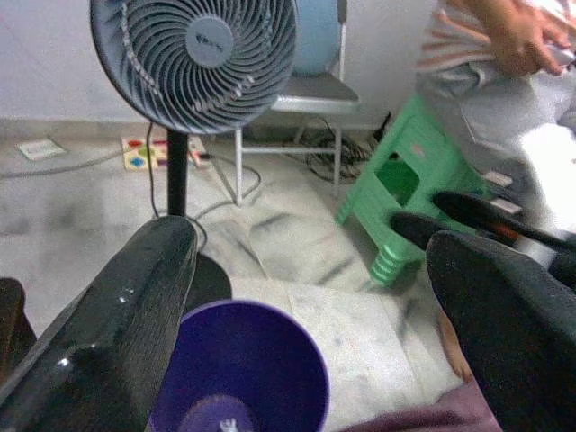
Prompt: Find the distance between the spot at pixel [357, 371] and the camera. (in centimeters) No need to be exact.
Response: It's roughly 93 cm from the lens.

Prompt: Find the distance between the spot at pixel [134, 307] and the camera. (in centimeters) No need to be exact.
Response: It's roughly 6 cm from the lens.

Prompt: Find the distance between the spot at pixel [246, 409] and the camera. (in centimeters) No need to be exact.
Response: It's roughly 78 cm from the lens.

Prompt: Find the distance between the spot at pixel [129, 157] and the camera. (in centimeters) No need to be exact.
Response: It's roughly 131 cm from the lens.

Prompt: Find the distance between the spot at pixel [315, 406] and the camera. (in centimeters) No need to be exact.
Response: It's roughly 58 cm from the lens.

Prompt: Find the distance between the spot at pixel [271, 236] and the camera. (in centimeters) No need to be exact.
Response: It's roughly 119 cm from the lens.

